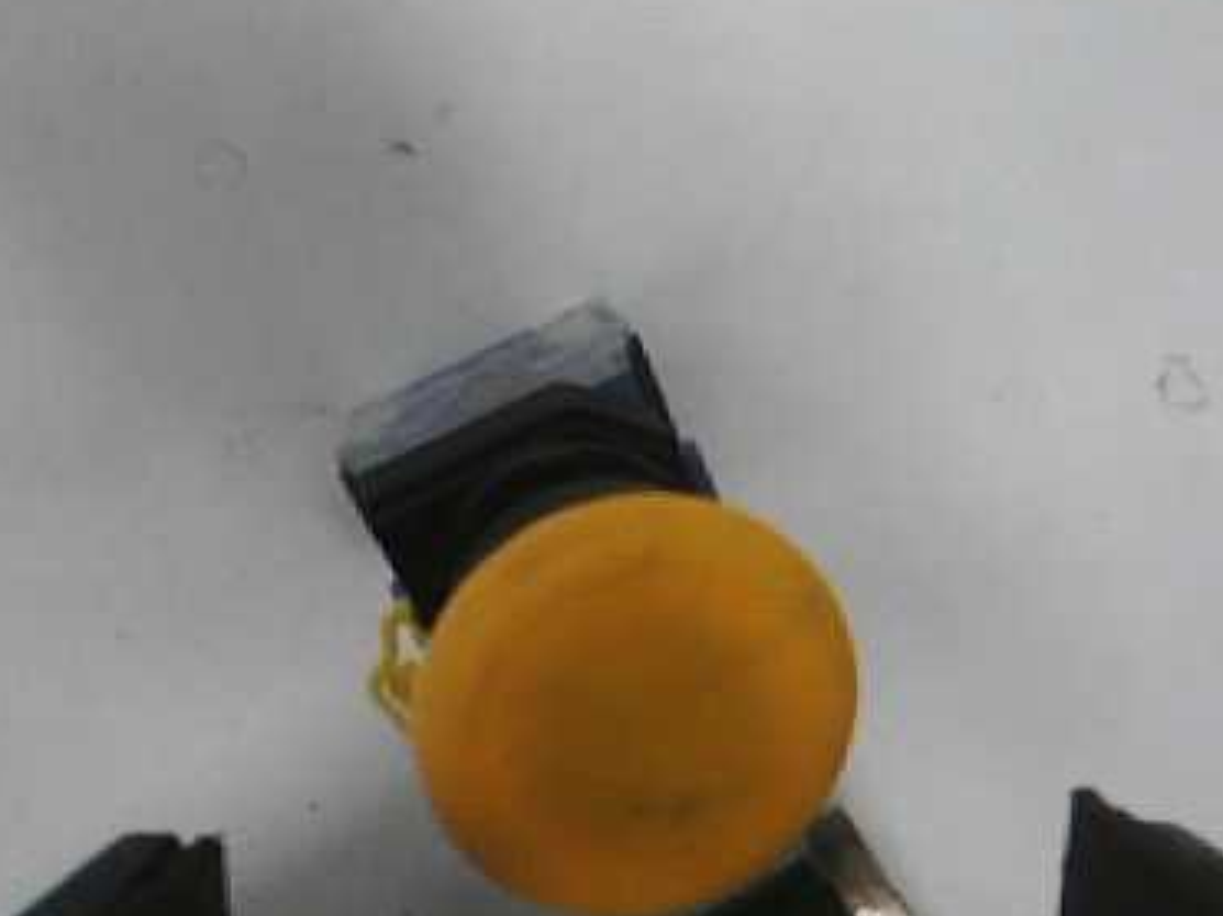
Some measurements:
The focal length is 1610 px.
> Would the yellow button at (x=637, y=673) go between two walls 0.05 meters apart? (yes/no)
Yes.
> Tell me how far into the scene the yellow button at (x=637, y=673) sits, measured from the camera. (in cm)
13.4
